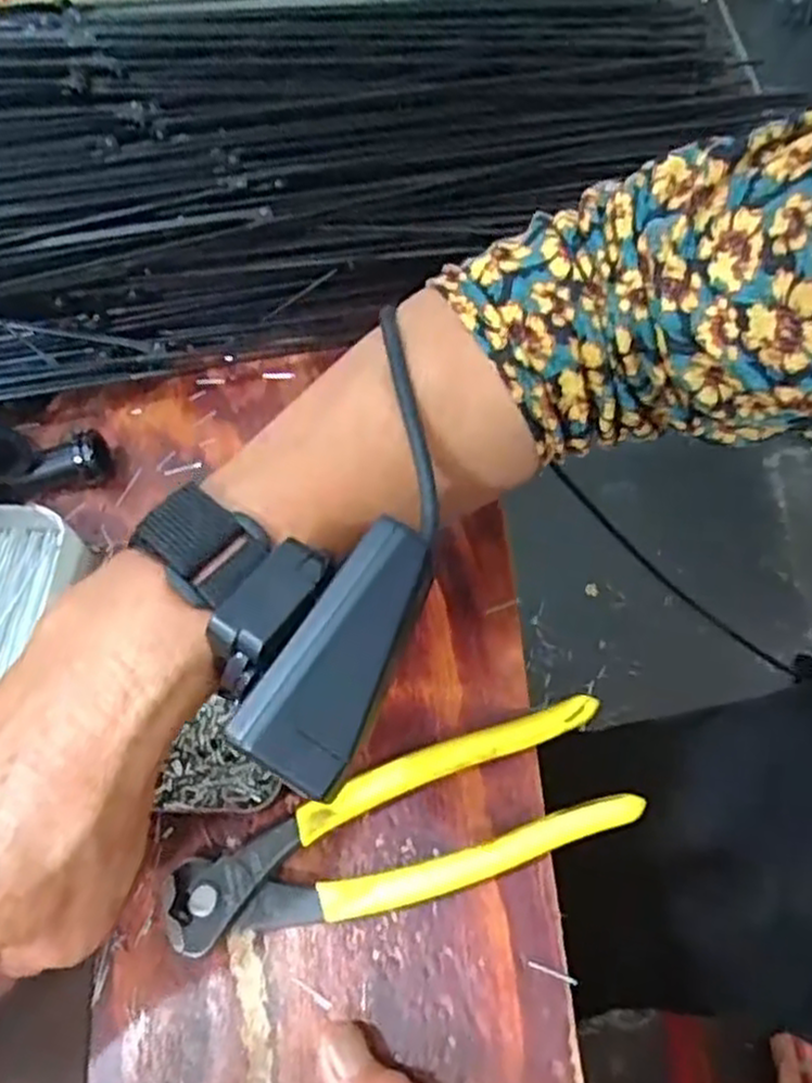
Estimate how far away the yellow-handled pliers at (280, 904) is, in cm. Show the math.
Edges: (176, 953), (636, 795)
Real span across the line of sight ≈ 17.3 cm
Span in pixels = sqrt((636 - 176)^2 + (953 - 795)^2) = 486 px
Focal length ≈ 810 px
Distance from the camera = focal length * real span / span in pixels = 810 * 17.3 / 486 = 28.8 cm
